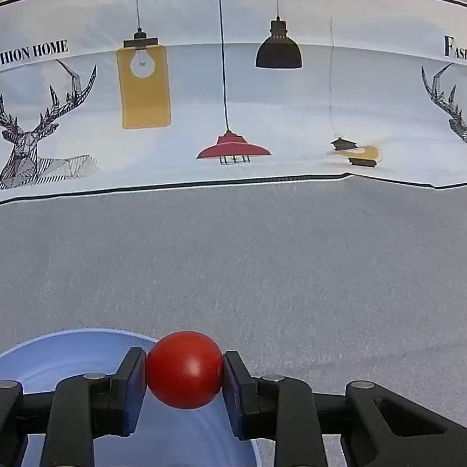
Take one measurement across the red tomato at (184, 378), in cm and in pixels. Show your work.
Real size ≈ 2.7 cm
Endpoints: (184, 331), (184, 408)
Size in pixels = 408 − 331 = 77 px
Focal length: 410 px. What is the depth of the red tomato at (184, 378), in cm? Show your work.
Depth = focal length × real size ÷ size in pixels = 410 × 2.7 ÷ 77 = 14.4 cm
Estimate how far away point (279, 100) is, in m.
0.481
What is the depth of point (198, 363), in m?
0.133
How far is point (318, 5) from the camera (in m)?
0.409
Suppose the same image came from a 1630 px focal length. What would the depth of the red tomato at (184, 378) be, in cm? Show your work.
Depth = focal length × real size ÷ size in pixels = 1630 × 2.7 ÷ 77 = 57.2 cm
